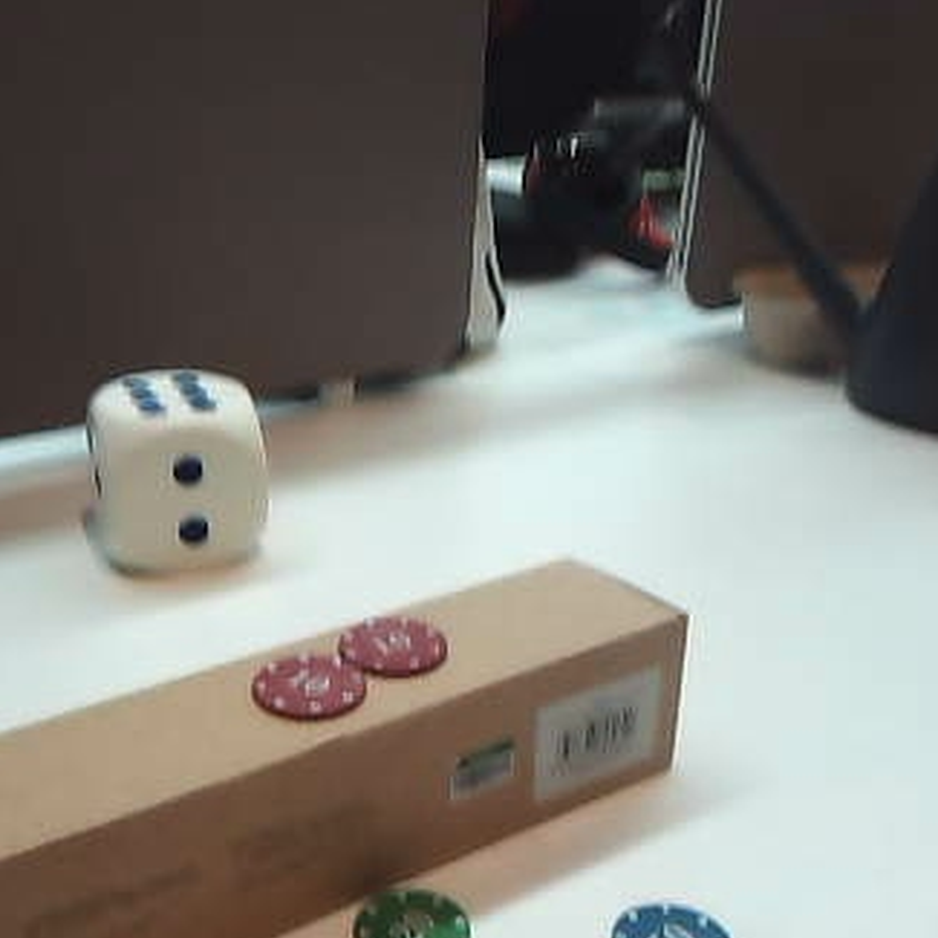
<question>would the die @ [174, 434] be more than 12 cm across
(Y/N)</question>
<answer>N</answer>
